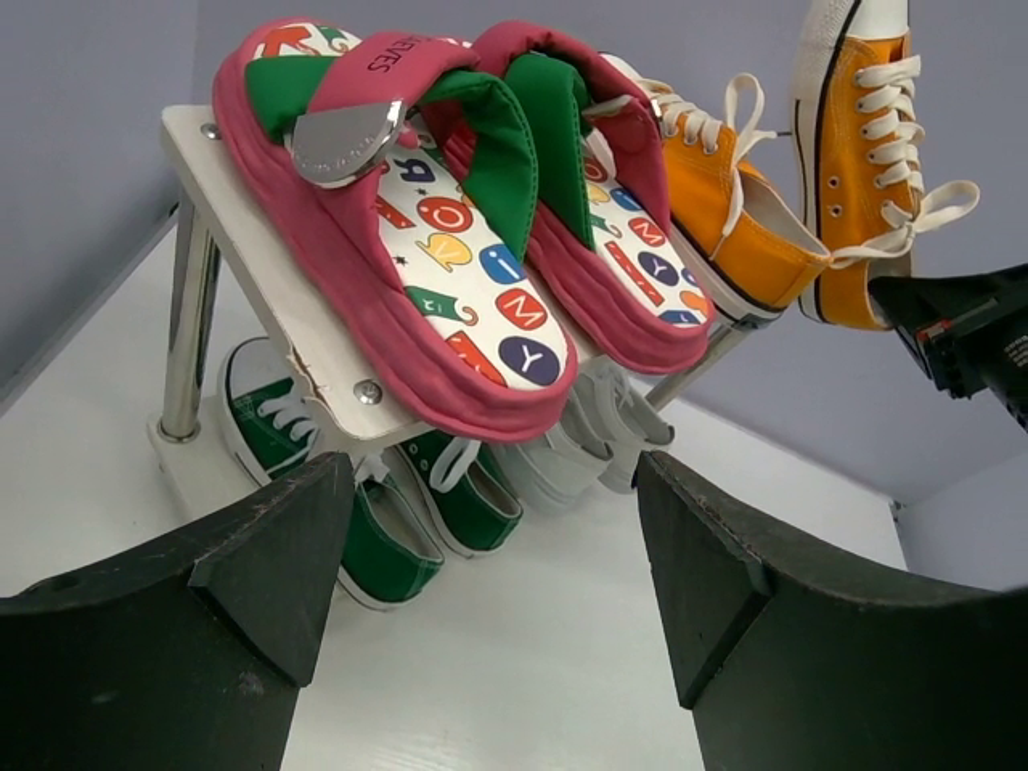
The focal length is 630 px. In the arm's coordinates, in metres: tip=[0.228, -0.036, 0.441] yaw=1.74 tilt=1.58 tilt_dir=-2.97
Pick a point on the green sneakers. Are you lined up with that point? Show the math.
Green sneakers: at (402, 514)
Spot straight below the gripper: (249, 758)
Gap right in the picture: about 0.061 m
Gap up in the picture: about 0.155 m
Picture right, in the arm's axes = (cos(yaw), sin(yaw)) = (cos(1.74), sin(1.74)) = (-0.168, 0.986)
Picture up, in the arm's axes = (-sin(yaw), cos(yaw)) = (-0.986, -0.168)
Move = gap right * picture right + gap up * picture up = 0.061 * (-0.168, 0.986) + 0.155 * (-0.986, -0.168) = (-0.163, 0.034) m
Goal = tip + move = (0.228, -0.036) + (-0.163, 0.034) = (0.065, -0.002) m
Length of the move = sqrt((-0.163)^2 + 0.034^2) = 0.167 m
Lined up (within 0.02 m)? 0.167 >= 0.02, so no
